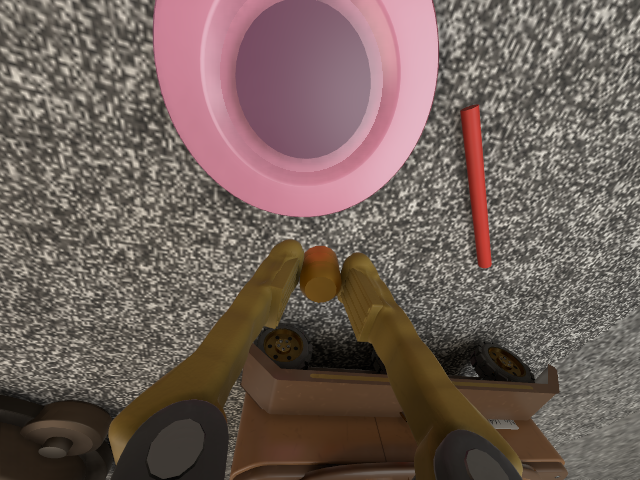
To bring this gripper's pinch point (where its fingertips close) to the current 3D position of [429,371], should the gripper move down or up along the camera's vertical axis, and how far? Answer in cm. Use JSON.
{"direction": "down", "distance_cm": 2.5}

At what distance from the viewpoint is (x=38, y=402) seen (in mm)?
469

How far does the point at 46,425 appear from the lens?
43.8cm

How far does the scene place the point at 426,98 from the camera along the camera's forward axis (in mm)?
277

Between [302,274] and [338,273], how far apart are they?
0.060 feet

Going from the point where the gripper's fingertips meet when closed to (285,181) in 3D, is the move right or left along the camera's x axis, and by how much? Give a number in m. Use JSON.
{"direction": "left", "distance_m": 0.045}

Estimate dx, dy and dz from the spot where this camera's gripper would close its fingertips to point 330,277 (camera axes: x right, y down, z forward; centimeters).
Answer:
(0.5, 0.2, -1.8)

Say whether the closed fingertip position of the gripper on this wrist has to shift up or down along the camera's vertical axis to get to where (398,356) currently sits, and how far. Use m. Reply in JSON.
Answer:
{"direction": "down", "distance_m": 0.025}

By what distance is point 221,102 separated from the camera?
0.874 ft

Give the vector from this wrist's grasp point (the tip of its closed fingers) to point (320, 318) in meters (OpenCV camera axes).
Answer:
(0.001, 0.130, 0.309)

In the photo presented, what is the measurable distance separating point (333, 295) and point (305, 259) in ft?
0.085

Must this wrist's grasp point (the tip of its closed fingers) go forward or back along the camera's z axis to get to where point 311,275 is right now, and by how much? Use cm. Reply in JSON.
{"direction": "back", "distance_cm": 1.8}

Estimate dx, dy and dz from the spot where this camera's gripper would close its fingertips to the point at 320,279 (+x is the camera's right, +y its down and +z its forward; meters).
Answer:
(0.000, 0.003, -0.018)

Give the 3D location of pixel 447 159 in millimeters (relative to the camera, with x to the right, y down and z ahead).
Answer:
(177, -112, 330)

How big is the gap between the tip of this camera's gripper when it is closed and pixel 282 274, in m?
0.036

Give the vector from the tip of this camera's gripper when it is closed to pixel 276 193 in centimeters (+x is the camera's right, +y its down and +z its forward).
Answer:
(-5.7, -7.7, 17.6)

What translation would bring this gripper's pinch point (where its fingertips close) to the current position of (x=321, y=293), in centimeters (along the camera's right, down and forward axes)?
(0.0, 1.0, -1.5)

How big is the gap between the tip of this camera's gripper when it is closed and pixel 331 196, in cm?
20.1

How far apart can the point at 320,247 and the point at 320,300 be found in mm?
31

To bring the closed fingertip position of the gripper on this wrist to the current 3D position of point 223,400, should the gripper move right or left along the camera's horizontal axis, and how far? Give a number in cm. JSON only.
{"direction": "left", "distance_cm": 2.7}
